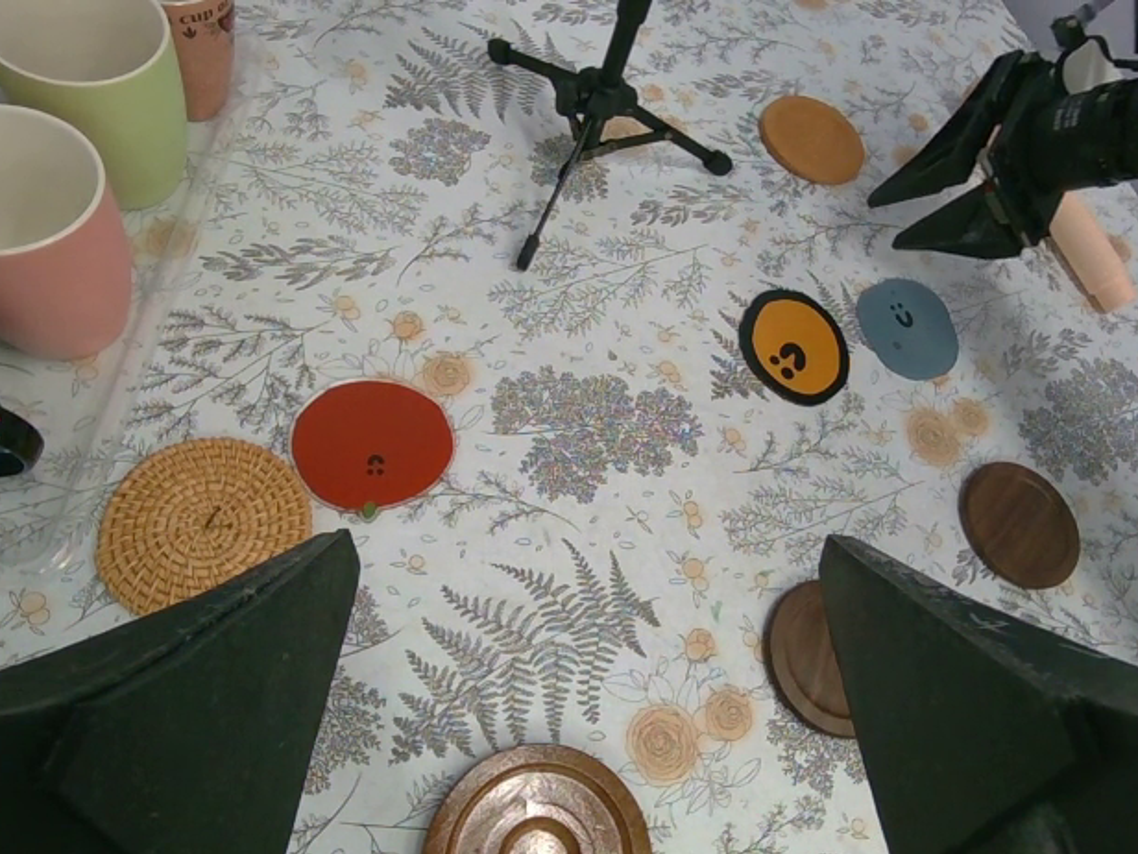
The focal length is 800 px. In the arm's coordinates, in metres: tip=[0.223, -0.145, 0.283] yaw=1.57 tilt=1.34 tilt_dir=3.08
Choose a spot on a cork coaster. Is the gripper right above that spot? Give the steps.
Cork coaster: pixel (209, 507)
Spot straight below the gripper: (441, 732)
Error right in the image ~ -0.125 m
Error up in the image ~ 0.102 m
Image right, in the arm's axes = (cos(yaw), sin(yaw)) = (cos(1.57), sin(1.57)) = (0.001, 1.000)
Image up, in the arm's axes = (-sin(yaw), cos(yaw)) = (-1.000, 0.001)
Move = error right * image right + error up * image up = -0.125 * (0.001, 1.000) + 0.102 * (-1.000, 0.001) = (-0.102, -0.125) m
Goal = tip + move = (0.223, -0.145) + (-0.102, -0.125) = (0.121, -0.270) m
Length of the move = sqrt((-0.102)**2 + (-0.125)**2) = 0.161 m
Lined up (within 0.02 m)? 0.161 >= 0.02, so no
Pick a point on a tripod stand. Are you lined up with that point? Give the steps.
Tripod stand: pixel (595, 97)
Spot straight below the gripper: (441, 732)
Error right in the image ~ 0.057 m
Error up in the image ~ 0.377 m
Image right, in the arm's axes = (cos(yaw), sin(yaw)) = (cos(1.57), sin(1.57)) = (0.001, 1.000)
Image up, in the arm's axes = (-sin(yaw), cos(yaw)) = (-1.000, 0.001)
Move = error right * image right + error up * image up = 0.057 * (0.001, 1.000) + 0.377 * (-1.000, 0.001) = (-0.377, 0.057) m
Goal = tip + move = (0.223, -0.145) + (-0.377, 0.057) = (-0.154, -0.088) m
Length of the move = sqrt((-0.377)**2 + 0.057**2) = 0.381 m
Lined up (within 0.02 m)? 0.381 >= 0.02, so no
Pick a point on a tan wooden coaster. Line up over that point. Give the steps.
Tan wooden coaster: pixel (536, 827)
Spot straight below the gripper: (441, 732)
Error right in the image ~ 0.048 m
Error up in the image ~ -0.042 m
Image right, in the arm's axes = (cos(yaw), sin(yaw)) = (cos(1.57), sin(1.57)) = (0.001, 1.000)
Image up, in the arm's axes = (-sin(yaw), cos(yaw)) = (-1.000, 0.001)
Move = error right * image right + error up * image up = 0.048 * (0.001, 1.000) + (-0.042) * (-1.000, 0.001) = (0.042, 0.048) m
Goal = tip + move = (0.223, -0.145) + (0.042, 0.048) = (0.265, -0.097) m
Length of the move = sqrt(0.042**2 + 0.048**2) = 0.064 m
Lined up before the move (within 0.02 m)? 0.064 >= 0.02, so no
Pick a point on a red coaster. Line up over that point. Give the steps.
Red coaster: pixel (372, 442)
Spot straight below the gripper: (441, 732)
Error right in the image ~ -0.051 m
Error up in the image ~ 0.149 m
Image right, in the arm's axes = (cos(yaw), sin(yaw)) = (cos(1.57), sin(1.57)) = (0.001, 1.000)
Image up, in the arm's axes = (-sin(yaw), cos(yaw)) = (-1.000, 0.001)
Move = error right * image right + error up * image up = -0.051 * (0.001, 1.000) + 0.149 * (-1.000, 0.001) = (-0.149, -0.051) m
Goal = tip + move = (0.223, -0.145) + (-0.149, -0.051) = (0.074, -0.196) m
Length of the move = sqrt((-0.149)**2 + (-0.051)**2) = 0.157 m
Lined up before the move (within 0.02 m)? 0.157 >= 0.02, so no
